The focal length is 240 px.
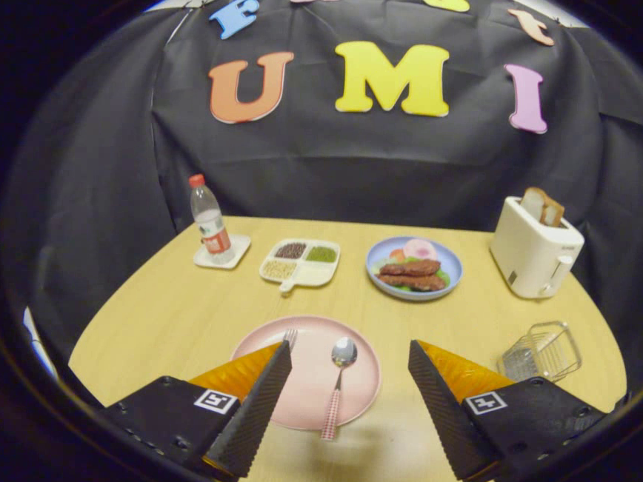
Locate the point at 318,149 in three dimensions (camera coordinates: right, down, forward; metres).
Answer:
(-0.016, -0.327, 0.701)

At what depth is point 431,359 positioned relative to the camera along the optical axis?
10.5 centimetres

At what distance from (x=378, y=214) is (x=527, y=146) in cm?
61.7

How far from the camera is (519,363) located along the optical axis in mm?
190

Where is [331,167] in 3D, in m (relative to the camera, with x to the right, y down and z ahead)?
(0.027, -0.266, 0.725)

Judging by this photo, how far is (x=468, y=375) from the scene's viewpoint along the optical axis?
0.080m

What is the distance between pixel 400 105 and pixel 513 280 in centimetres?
62.6

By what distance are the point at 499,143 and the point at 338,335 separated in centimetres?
78.2

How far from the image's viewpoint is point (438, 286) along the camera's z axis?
0.383 meters

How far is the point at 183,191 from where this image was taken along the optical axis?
872 millimetres

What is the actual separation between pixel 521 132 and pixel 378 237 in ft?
2.130

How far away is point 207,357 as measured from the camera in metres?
0.304

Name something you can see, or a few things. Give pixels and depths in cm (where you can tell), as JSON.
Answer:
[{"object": "pink plate", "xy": [318, 391], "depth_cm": 25.4}, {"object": "wire cutlery holder", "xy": [540, 352]}, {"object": "table", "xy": [170, 317], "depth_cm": 37.8}, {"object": "fork", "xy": [291, 336]}]

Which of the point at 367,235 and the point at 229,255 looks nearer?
the point at 229,255

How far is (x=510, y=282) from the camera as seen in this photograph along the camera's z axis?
38.1 centimetres

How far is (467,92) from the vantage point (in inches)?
19.16

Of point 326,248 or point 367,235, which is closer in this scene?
point 326,248

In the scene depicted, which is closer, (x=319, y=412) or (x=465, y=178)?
(x=319, y=412)
